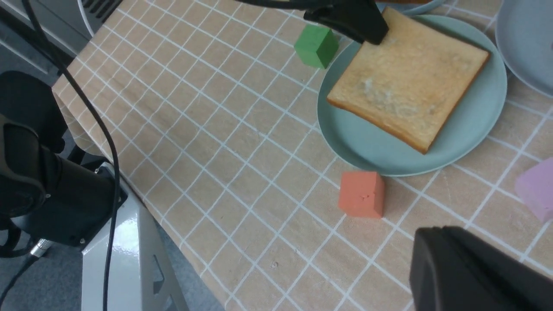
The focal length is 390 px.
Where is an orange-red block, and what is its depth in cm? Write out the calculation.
Location: (361, 194)
Edge pixels: (360, 217), (363, 171)
Size in the image = sqrt((363 - 360)^2 + (217 - 171)^2) = 46 px
Real size: about 4.5 cm
Depth = focal length * real size / size in the image = 390 * 4.5 / 46 = 38.2 cm
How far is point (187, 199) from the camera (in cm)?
49.3
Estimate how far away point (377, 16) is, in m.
0.390
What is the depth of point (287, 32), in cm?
53.3
